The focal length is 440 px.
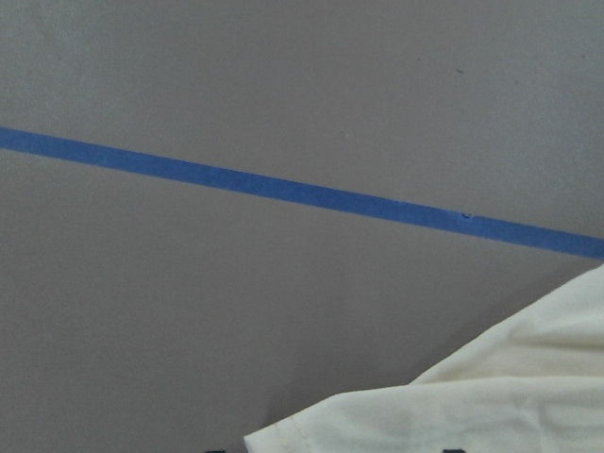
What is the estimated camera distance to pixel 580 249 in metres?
0.195

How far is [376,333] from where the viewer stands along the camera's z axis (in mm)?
180

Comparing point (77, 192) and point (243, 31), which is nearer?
point (77, 192)

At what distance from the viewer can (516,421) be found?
16.7 centimetres

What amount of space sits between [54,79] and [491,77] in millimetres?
213

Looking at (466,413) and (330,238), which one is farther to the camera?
(330,238)

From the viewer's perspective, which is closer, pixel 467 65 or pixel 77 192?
pixel 77 192

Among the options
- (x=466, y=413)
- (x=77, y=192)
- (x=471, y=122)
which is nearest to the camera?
(x=466, y=413)

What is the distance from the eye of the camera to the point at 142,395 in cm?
16.8

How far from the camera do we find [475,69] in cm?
22.1

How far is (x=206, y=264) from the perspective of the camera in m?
0.184

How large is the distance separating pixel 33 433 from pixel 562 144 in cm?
25.9

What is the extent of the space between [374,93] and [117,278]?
0.474 ft

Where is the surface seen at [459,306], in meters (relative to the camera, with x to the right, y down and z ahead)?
(0.066, 0.033, 0.185)

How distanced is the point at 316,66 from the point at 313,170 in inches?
2.21

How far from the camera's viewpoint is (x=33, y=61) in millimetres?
209

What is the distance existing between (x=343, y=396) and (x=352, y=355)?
0.059 ft

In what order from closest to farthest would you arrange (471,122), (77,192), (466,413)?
(466,413)
(77,192)
(471,122)

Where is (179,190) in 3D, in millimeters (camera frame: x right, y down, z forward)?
(-54, -17, 194)

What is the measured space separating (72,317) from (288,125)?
12.3cm

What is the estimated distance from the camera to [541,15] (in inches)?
9.22

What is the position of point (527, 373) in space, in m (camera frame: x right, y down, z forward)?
(0.089, 0.057, 0.174)

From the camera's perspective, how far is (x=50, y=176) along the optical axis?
7.57 inches
